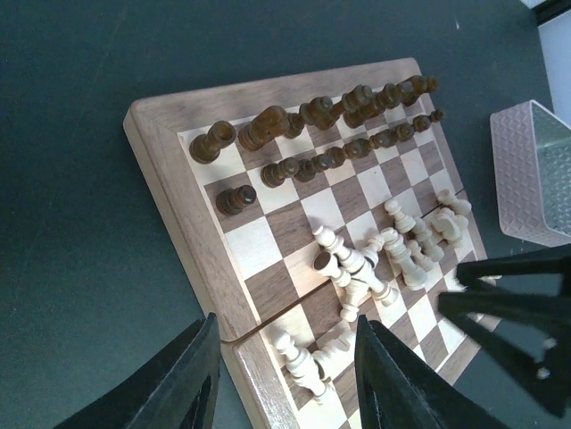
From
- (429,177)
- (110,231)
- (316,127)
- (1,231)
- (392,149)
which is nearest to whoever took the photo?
(1,231)

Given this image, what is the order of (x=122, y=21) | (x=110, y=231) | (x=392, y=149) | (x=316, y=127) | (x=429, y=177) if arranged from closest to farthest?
(x=110, y=231)
(x=122, y=21)
(x=316, y=127)
(x=392, y=149)
(x=429, y=177)

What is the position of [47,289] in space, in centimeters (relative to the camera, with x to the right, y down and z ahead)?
(-11.9, 3.6, 17.2)

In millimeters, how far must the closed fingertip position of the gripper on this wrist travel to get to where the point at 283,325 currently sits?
124

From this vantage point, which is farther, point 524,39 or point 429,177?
point 524,39

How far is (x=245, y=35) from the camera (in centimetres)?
26.5

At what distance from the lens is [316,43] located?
30.8cm

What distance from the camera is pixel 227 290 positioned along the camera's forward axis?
0.651 ft

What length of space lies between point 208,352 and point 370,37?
361 mm

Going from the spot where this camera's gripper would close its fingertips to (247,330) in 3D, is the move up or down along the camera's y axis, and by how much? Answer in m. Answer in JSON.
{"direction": "down", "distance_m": 0.032}

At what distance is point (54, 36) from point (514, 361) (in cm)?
31.3

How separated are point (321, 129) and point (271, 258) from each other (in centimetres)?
10.6

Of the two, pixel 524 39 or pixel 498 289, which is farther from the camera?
pixel 524 39

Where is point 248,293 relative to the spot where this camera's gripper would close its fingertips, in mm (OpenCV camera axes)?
(-23, 12, 110)

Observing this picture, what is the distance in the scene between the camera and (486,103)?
1.583ft

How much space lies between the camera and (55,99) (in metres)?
0.187

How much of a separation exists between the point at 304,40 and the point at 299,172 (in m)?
0.139

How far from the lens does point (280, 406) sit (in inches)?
8.11

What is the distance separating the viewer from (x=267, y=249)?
21.7 centimetres

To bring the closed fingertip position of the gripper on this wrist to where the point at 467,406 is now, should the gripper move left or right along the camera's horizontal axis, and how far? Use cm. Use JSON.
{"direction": "right", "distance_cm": 2.7}

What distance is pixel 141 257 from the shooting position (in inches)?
7.85

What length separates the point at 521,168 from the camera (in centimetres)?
43.3

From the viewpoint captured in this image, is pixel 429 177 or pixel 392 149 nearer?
pixel 392 149

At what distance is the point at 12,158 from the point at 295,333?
0.594 ft

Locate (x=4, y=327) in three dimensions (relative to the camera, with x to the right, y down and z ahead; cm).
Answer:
(-13.1, 5.1, 16.1)

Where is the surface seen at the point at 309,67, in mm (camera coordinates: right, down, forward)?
(19, -127, 298)

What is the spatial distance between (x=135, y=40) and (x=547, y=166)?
2.035 ft
